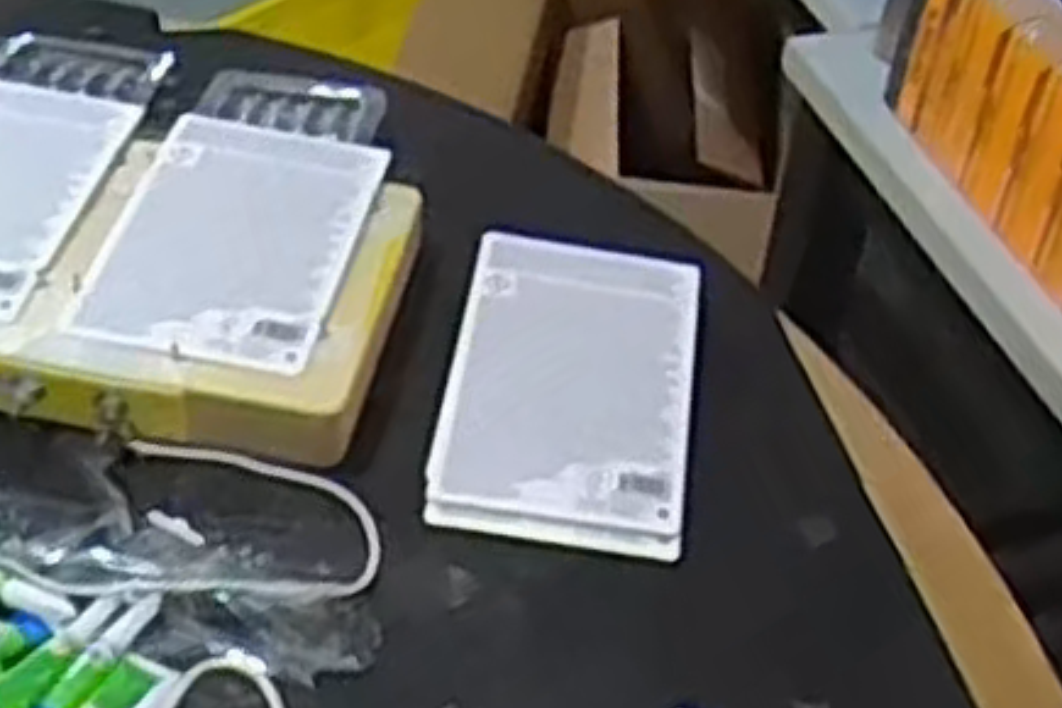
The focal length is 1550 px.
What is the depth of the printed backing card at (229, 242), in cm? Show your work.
Opposite edges: (272, 128), (176, 359)
Real size ~ 12.4 cm
Size in pixels = sqrt((272 - 176)**2 + (359 - 128)**2) = 250 px
Distance = focal length * real size / size in pixels = 1550 * 12.4 / 250 = 76.9 cm
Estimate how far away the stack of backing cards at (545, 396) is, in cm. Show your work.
Opposite edges: (595, 247), (547, 544)
Real size ~ 14.7 cm
Size in pixels = sqrt((595 - 547)**2 + (544 - 247)**2) = 301 px
Distance = focal length * real size / size in pixels = 1550 * 14.7 / 301 = 75.7 cm
